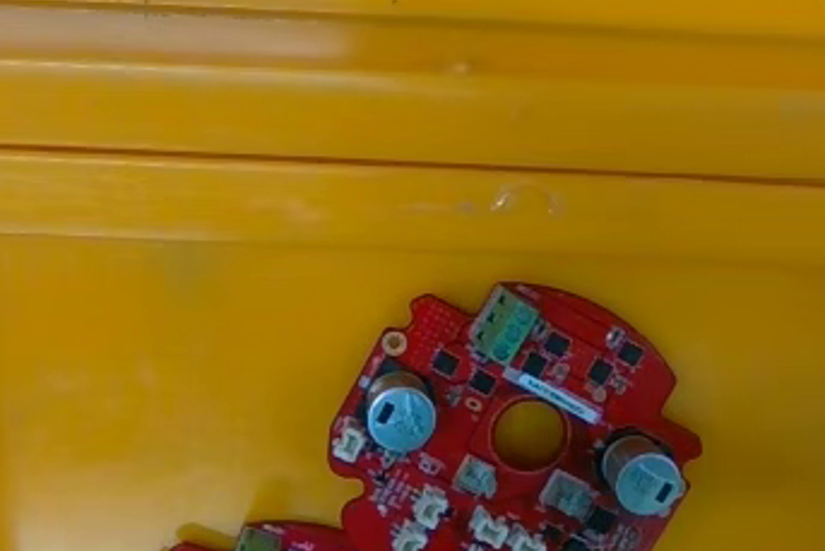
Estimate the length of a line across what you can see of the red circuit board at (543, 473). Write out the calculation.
Actual size ≈ 9.0 cm
Edge pixels: (361, 375), (658, 535)
Size in pixels = √((658 − 361)² + (535 − 375)²) = 337 px
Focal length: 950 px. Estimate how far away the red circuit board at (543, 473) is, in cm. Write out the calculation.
Distance = focal length × actual size / size in pixels = 950 × 9.0 / 337 = 25.4 cm
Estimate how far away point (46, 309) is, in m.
0.237
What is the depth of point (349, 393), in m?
0.236
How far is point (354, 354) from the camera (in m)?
0.242
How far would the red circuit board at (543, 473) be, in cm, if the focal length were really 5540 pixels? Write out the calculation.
Distance = focal length × actual size / size in pixels = 5540 × 9.0 / 337 = 148.0 cm
